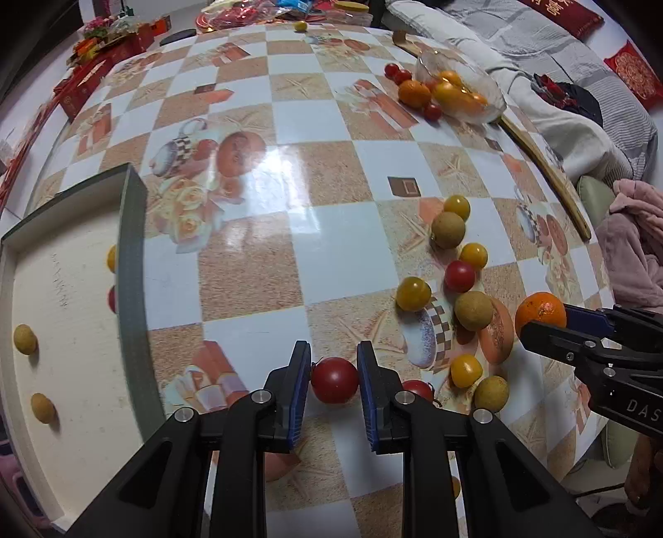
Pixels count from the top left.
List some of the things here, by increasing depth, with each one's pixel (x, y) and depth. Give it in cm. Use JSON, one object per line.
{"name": "brown round fruit", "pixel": [492, 394], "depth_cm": 13.3}
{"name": "yellow cherry tomato", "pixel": [465, 369], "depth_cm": 14.1}
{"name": "brown round fruit", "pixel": [473, 309], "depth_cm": 14.6}
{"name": "yellow cherry tomato", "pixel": [413, 294], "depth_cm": 14.7}
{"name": "brown round fruit", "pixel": [448, 229], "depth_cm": 16.0}
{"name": "yellow cherry tomato", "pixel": [475, 254], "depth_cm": 16.3}
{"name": "yellow cherry tomato", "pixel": [459, 205], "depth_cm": 17.1}

